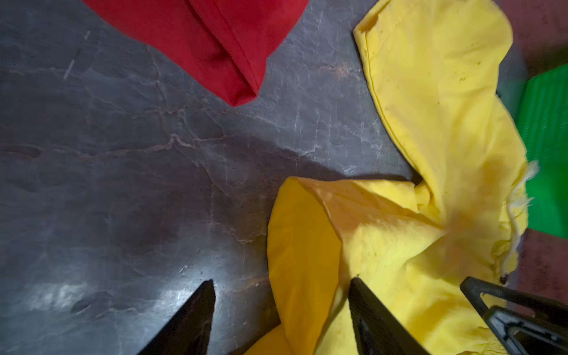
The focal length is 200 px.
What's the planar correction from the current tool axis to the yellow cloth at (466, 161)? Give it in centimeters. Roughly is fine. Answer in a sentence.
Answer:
To line the gripper up with the yellow cloth at (466, 161) in its own frame, it should move 29cm right and 3cm down.
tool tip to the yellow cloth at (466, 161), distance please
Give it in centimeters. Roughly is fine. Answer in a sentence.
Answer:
The distance separating the yellow cloth from the fingertips is 36cm.
